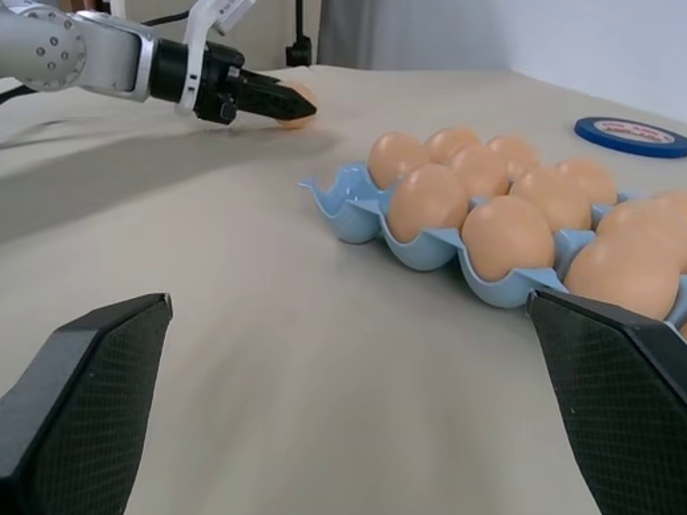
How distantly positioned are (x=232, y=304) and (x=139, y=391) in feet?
0.50

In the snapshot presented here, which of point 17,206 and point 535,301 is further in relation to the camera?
point 17,206

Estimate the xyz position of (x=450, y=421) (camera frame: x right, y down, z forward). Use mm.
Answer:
(38, 59, 189)

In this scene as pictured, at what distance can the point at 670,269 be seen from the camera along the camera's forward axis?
21.3cm

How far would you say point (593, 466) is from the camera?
0.267 ft

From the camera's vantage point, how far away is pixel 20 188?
1.069ft

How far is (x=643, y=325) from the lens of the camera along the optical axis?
77 millimetres

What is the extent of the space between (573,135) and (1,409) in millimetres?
609

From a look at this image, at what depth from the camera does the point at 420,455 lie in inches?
6.85

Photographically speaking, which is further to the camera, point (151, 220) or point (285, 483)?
point (151, 220)

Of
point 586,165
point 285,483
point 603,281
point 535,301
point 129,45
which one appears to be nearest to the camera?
point 535,301

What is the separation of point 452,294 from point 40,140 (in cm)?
34.3

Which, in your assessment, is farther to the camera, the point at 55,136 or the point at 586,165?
the point at 55,136

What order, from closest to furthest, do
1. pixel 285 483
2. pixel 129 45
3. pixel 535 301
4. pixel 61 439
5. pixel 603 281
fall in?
1. pixel 61 439
2. pixel 535 301
3. pixel 285 483
4. pixel 603 281
5. pixel 129 45

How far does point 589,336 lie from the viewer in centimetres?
8.3

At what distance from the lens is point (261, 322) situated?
227 millimetres

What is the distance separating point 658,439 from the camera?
2.63 inches

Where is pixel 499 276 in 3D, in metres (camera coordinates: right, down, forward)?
(0.068, 0.008, 0.233)

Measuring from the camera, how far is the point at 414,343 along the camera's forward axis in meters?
0.23

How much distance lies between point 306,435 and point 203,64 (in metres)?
0.33

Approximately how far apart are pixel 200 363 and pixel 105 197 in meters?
0.17

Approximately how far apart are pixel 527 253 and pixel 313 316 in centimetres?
9.7

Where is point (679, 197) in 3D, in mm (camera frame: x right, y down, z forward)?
(172, -31, 274)
